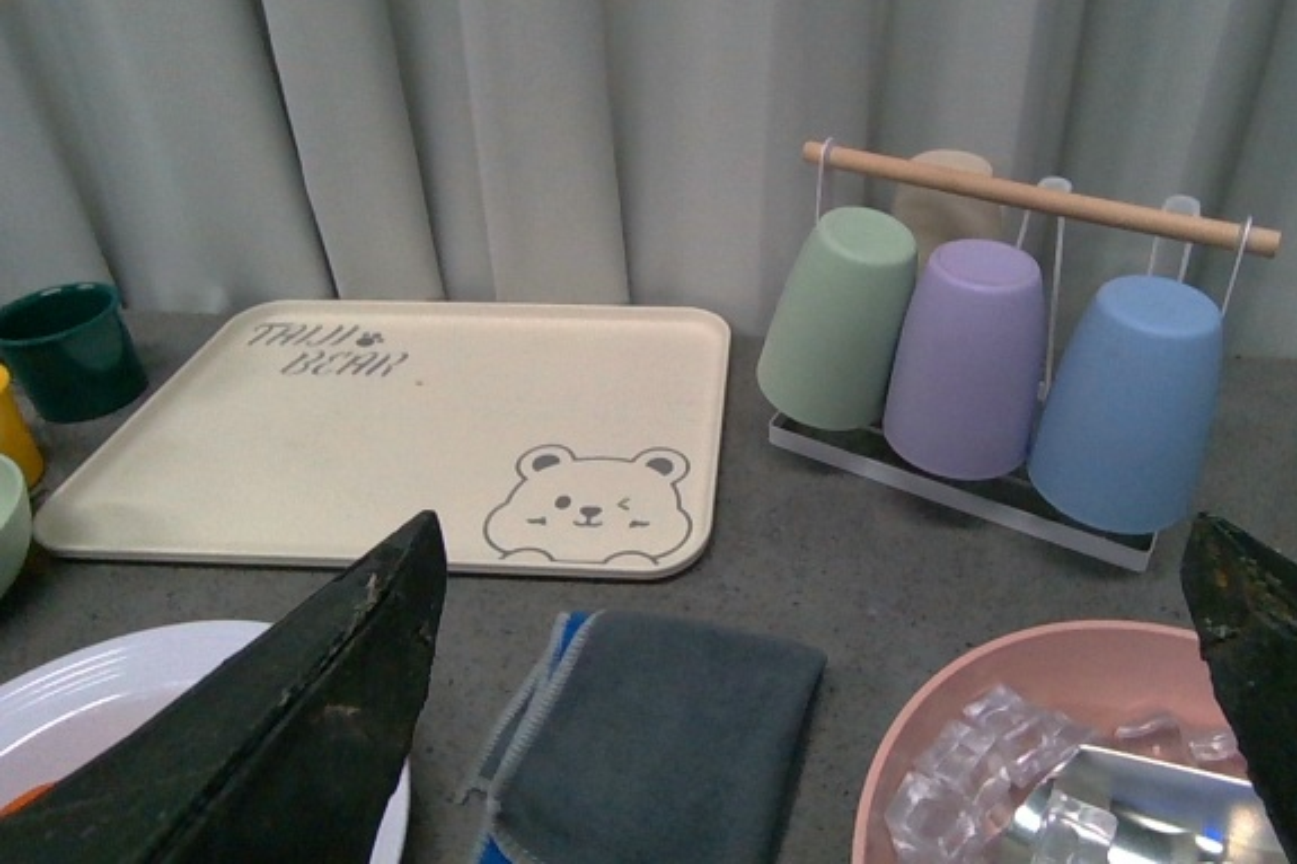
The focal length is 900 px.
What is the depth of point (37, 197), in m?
0.662
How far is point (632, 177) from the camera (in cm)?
65.9
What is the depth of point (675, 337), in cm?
68.1
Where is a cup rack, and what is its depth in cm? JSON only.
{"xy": [1004, 501], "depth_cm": 49.9}
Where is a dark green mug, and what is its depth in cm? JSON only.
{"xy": [68, 350], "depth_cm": 58.1}
